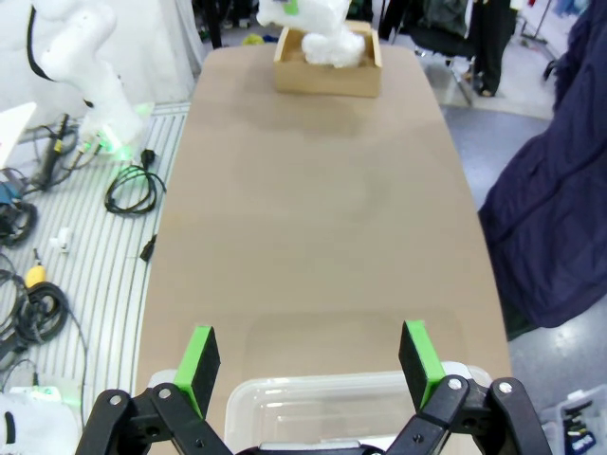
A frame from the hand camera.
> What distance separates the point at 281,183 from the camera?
0.645m.
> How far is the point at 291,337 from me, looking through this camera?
0.503m.
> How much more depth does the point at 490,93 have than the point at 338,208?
1.609m.
